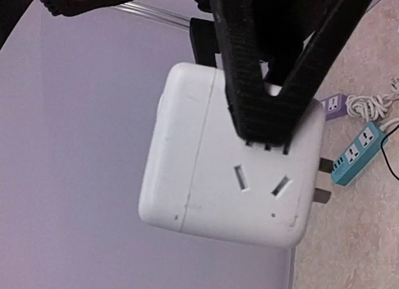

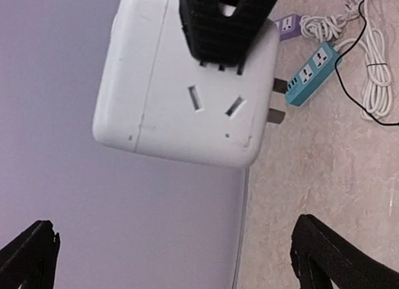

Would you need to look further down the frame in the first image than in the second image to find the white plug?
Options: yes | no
yes
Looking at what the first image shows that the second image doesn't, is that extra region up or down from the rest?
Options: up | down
up
